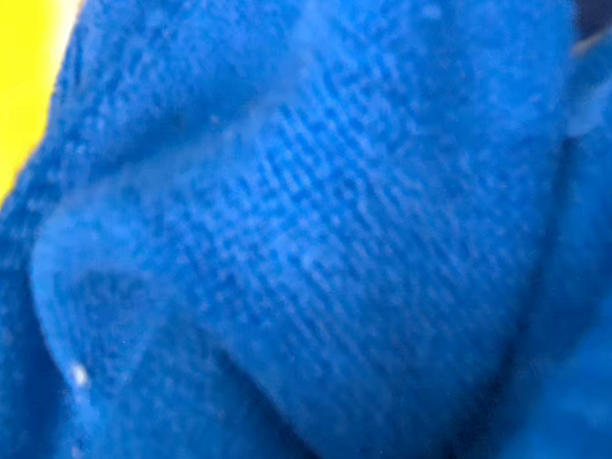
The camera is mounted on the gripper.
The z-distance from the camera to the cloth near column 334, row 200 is 6.3 centimeters.
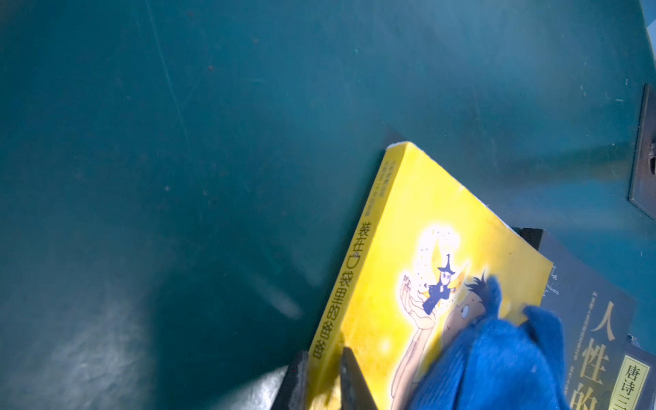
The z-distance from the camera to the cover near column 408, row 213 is 10.0 centimeters.
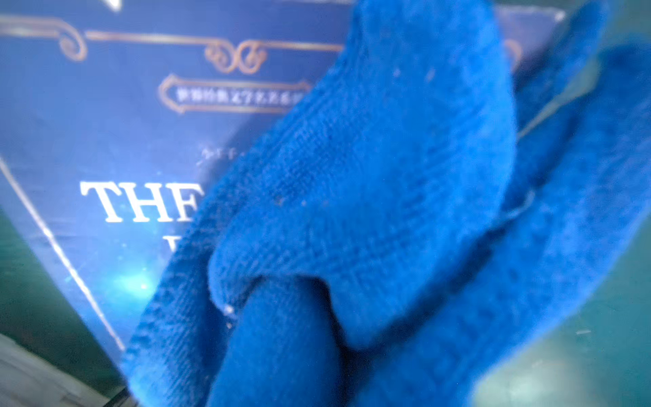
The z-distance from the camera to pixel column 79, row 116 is 6.1 centimeters.
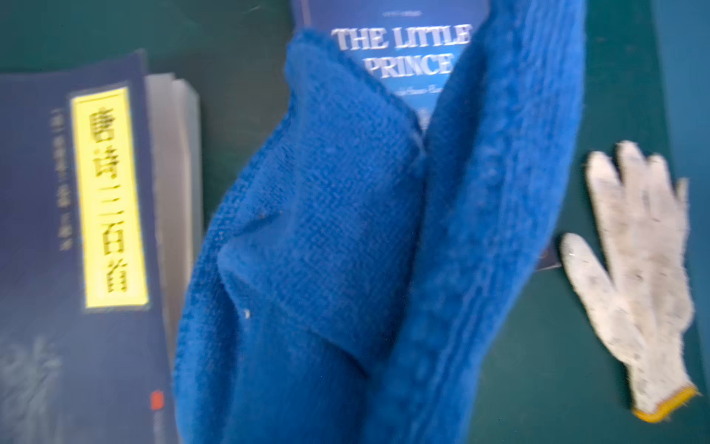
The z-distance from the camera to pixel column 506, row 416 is 18.9 centimeters.
